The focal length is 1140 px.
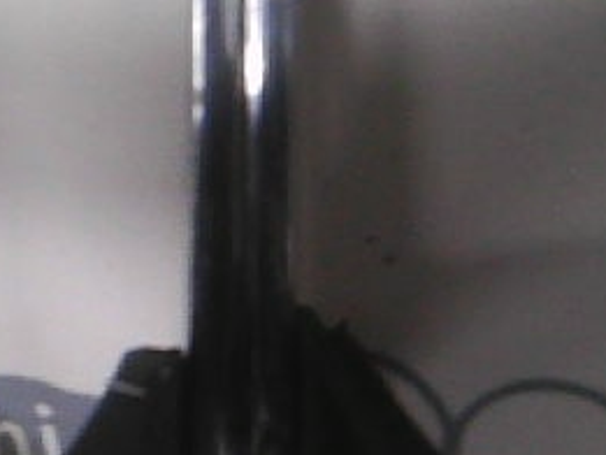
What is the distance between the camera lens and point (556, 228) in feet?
0.392

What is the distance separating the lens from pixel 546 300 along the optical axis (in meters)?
0.123

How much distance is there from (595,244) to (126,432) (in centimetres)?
5.3

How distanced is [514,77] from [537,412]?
1.49 inches

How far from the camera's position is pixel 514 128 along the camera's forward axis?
0.116 m

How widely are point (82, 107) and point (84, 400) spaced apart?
3.9 cm

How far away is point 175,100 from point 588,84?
4.3 cm

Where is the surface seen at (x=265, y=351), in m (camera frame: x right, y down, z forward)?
(-0.004, 0.014, 0.127)

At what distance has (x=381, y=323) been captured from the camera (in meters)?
0.129

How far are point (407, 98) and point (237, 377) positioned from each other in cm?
3.6

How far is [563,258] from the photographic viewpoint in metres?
0.120

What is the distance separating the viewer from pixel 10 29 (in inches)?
4.94

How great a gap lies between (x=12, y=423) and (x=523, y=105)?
7.8 centimetres

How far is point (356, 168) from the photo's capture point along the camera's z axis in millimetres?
122

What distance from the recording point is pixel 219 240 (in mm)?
125

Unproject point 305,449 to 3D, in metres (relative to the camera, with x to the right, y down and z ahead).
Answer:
(0.000, 0.020, 0.106)

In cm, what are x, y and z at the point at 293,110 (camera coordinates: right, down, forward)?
(-0.1, -1.2, 12.1)

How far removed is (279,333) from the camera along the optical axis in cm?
12.7
